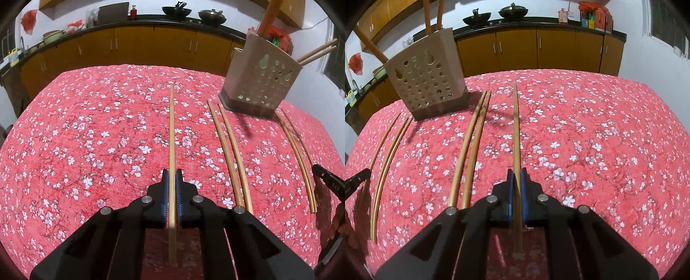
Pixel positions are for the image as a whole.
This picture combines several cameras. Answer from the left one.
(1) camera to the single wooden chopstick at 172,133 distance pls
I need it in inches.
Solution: Close to 6.3 inches.
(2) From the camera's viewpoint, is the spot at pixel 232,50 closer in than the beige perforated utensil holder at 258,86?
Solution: no
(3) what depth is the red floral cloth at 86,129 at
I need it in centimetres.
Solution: Roughly 15.2 centimetres from the viewpoint.
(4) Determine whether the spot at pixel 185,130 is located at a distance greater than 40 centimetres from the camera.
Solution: no
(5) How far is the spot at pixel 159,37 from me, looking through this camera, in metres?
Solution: Around 0.942 metres.
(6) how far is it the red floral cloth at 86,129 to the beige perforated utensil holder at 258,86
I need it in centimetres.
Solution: Roughly 27.2 centimetres.
